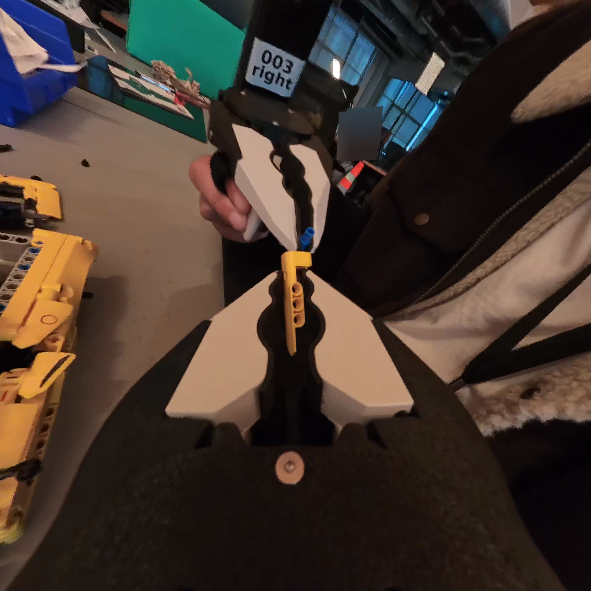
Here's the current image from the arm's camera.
(1) How far back from the lens is the spot at (77, 14)? (Unit: cm) Answer in a sentence.
Solution: The distance from the camera to the spot at (77, 14) is 87.1 cm.
(2) Distance between the spot at (338, 236) and the spot at (77, 14) please
(Unit: cm) Answer in a sentence.
Solution: The spot at (338, 236) and the spot at (77, 14) sit about 132.5 cm from each other.
(3) The spot at (338, 236) is how far from the camera? (Unit: cm) Answer in a sentence.
Solution: The camera sees the spot at (338, 236) at a depth of 36.2 cm.
(4) Say whether the spot at (119, 68) is located less than 40 cm from the camera that shot this. Return a boolean.
Solution: False
